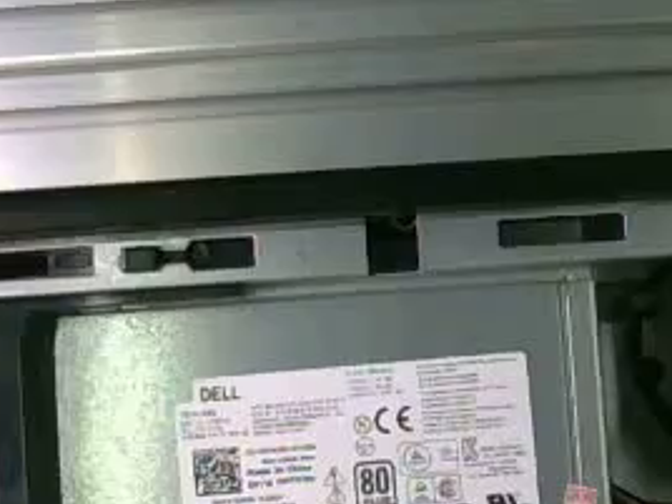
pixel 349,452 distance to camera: 21.3 cm
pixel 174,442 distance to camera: 21.5 cm
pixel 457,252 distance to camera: 20.9 cm
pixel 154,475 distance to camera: 21.4 cm
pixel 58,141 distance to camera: 38.9 cm
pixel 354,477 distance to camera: 21.2 cm
